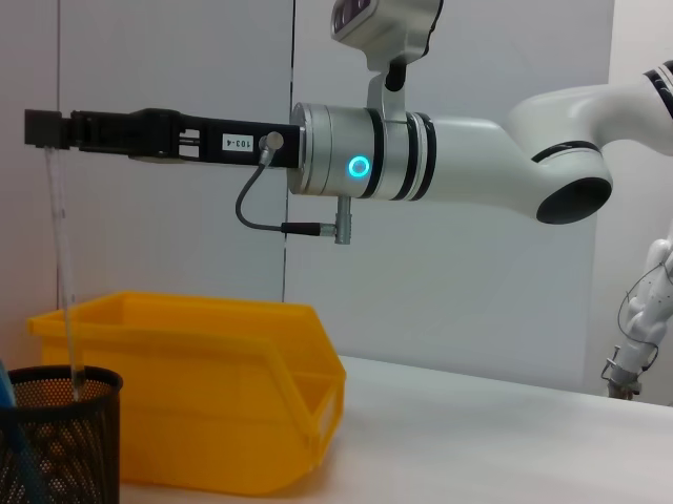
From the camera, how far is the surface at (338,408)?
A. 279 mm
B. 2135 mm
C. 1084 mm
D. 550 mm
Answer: D
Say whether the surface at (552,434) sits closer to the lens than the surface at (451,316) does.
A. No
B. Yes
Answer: B
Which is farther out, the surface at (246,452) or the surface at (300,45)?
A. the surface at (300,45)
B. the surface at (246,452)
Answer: A
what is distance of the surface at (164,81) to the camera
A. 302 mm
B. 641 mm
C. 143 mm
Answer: B
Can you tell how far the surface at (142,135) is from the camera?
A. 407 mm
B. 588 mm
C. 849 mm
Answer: A
